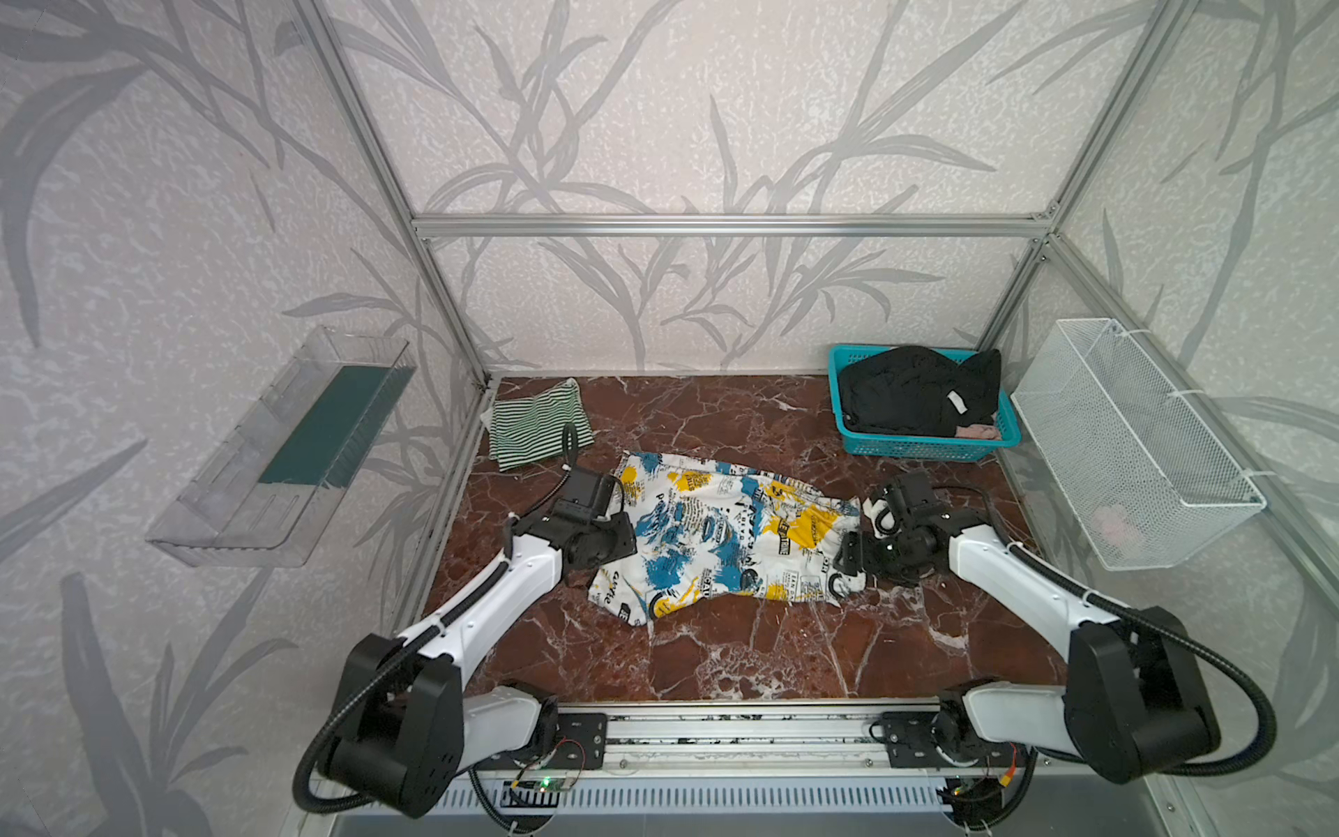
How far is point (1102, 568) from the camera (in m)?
0.73
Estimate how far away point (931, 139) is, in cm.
87.5
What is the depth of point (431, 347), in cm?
107.4
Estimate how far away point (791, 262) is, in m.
1.06
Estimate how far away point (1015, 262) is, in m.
1.05
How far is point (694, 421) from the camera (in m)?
1.16
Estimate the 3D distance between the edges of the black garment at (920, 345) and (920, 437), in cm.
23.7
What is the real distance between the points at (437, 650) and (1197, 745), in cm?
64.1
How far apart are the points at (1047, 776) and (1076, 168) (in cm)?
96.9
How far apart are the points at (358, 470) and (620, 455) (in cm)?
50.2
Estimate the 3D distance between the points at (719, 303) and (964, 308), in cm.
55.2
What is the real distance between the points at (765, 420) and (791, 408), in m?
0.07
